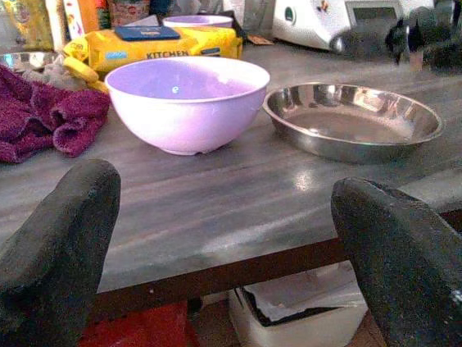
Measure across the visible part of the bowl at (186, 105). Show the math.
True size ≈ 12.1 cm
Edges: (114, 105), (260, 105)
Size in the image = 260 - 114 = 146 px
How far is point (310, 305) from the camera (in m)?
0.694
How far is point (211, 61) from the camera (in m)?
0.358
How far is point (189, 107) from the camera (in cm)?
24.3
